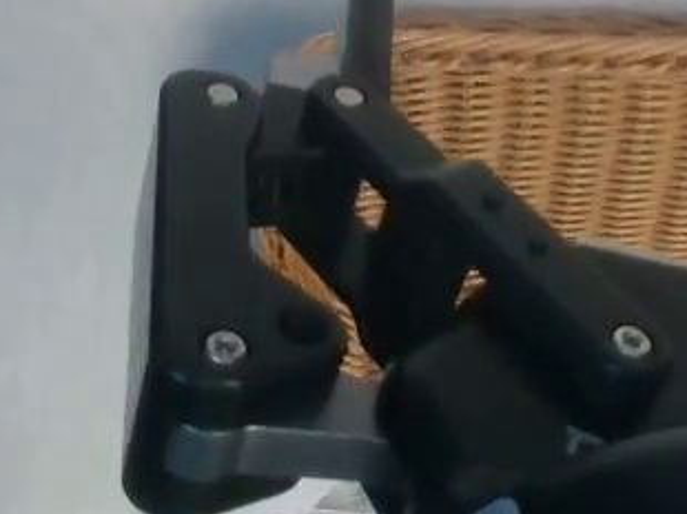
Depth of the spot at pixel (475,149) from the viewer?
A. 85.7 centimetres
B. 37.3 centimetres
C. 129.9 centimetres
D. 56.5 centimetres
D
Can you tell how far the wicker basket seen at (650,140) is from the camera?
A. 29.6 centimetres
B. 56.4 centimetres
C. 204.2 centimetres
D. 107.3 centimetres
B
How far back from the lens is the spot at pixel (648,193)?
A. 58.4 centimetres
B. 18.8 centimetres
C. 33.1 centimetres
A
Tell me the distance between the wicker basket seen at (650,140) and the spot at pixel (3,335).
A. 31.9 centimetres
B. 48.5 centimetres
A
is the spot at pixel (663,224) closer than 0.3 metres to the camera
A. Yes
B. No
B
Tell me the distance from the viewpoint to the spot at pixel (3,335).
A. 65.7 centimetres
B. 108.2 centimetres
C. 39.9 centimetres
A
